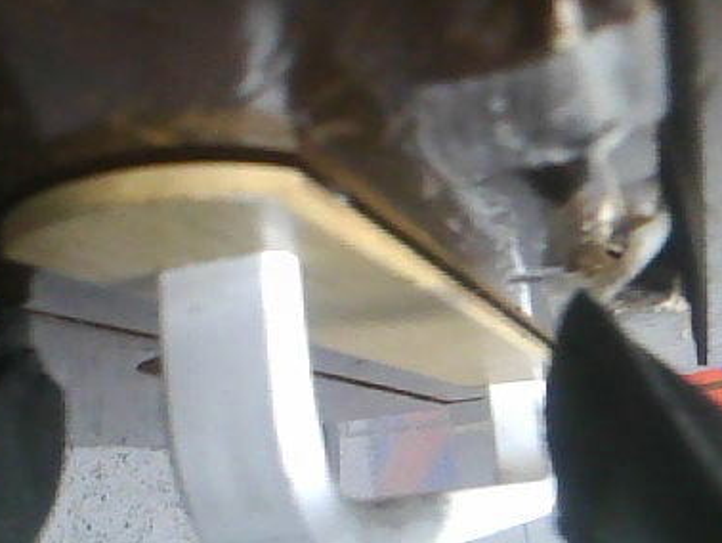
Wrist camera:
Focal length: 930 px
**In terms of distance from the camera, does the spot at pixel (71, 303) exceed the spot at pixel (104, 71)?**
Yes.

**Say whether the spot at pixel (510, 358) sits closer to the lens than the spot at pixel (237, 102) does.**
No.

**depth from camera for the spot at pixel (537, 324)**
0.171 m.

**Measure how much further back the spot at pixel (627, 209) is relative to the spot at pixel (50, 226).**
0.032 m.

